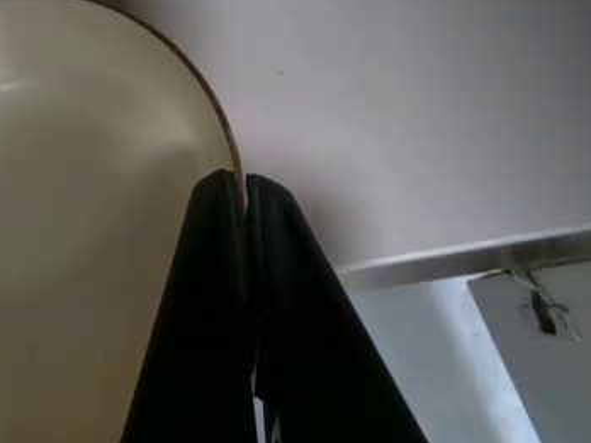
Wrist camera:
Question: What distance separates the spot at (432, 216) from the spot at (124, 330) in centimetres? Number only.
Answer: 8.9

Question: Quick one: depth of the spot at (432, 216) in centimetres? Number only.
Answer: 16.4

Question: Give me the depth of the spot at (95, 123). Give it in centimetres. Number only.
Answer: 14.5

Question: The spot at (104, 119) is it farther from camera than the spot at (464, 119)?
Answer: No.

Question: The spot at (78, 46) closer than 30cm to the lens?
Answer: Yes.

